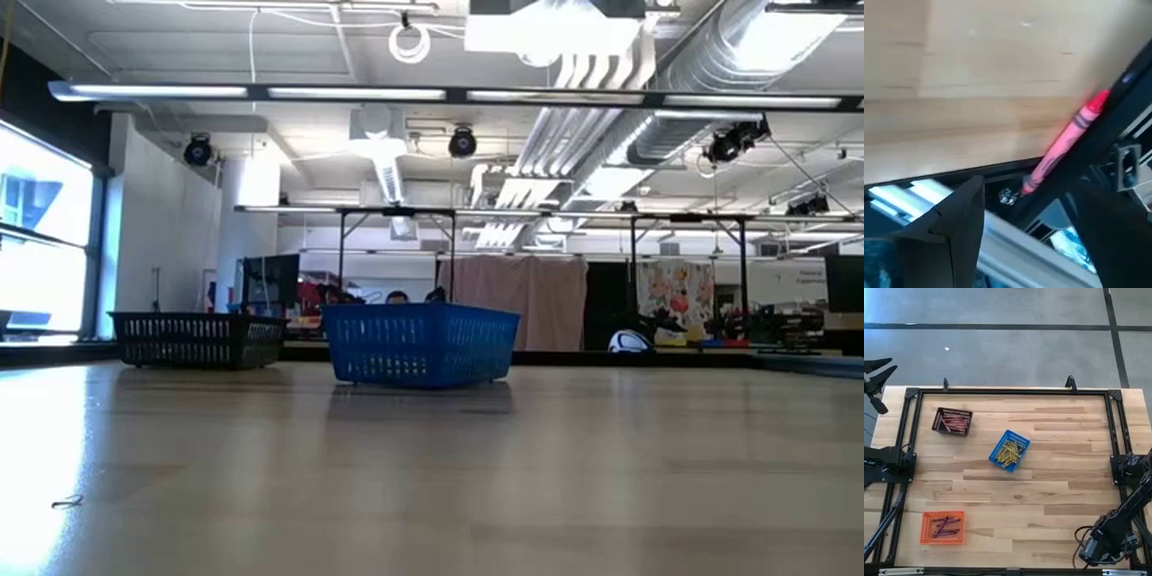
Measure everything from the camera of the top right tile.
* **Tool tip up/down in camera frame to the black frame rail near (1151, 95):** up
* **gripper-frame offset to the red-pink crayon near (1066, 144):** right 2.1 centimetres, then up 0.3 centimetres, then forward 4.5 centimetres
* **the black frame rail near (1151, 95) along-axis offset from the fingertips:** 2.3 centimetres
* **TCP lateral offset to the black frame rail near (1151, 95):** right 5.3 centimetres
